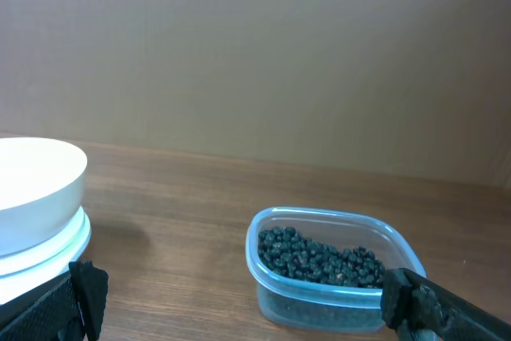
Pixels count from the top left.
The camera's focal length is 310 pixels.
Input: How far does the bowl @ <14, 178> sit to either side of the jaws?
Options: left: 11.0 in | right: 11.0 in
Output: left: 11.0 in
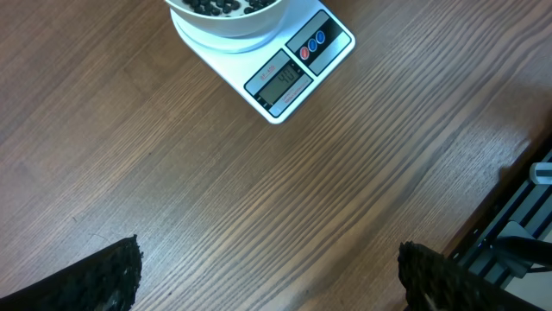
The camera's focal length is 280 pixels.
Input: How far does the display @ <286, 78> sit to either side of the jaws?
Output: right: 0.4 in
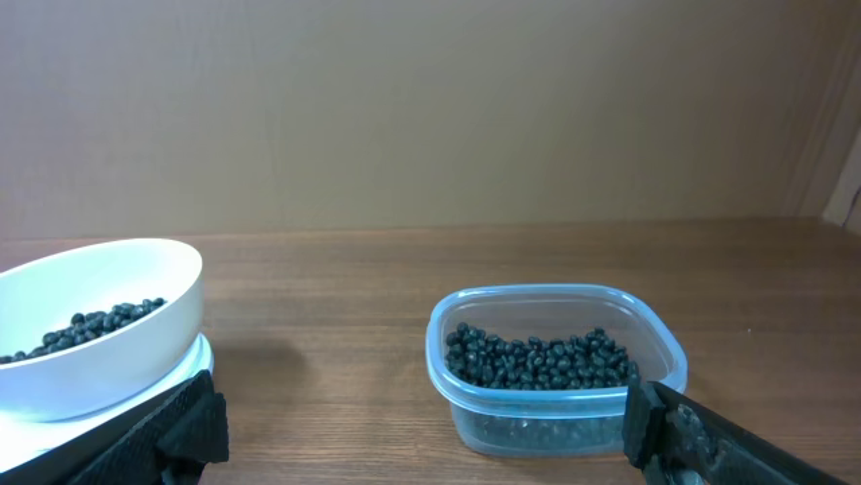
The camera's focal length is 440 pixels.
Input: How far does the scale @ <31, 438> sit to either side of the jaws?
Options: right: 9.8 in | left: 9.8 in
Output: left: 9.8 in
